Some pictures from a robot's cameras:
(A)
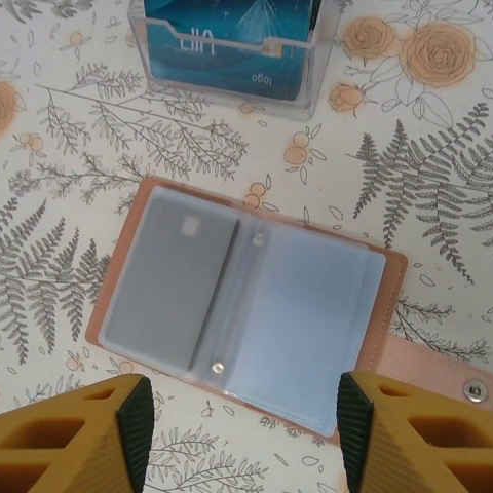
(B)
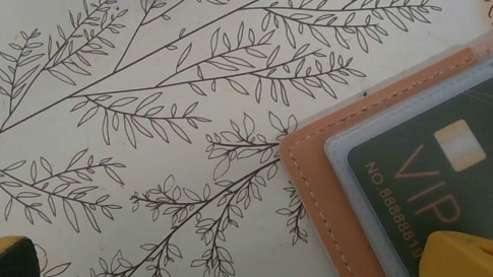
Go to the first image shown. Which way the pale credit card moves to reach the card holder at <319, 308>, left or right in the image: right.
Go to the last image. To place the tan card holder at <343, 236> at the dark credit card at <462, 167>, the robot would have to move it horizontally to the right in the image.
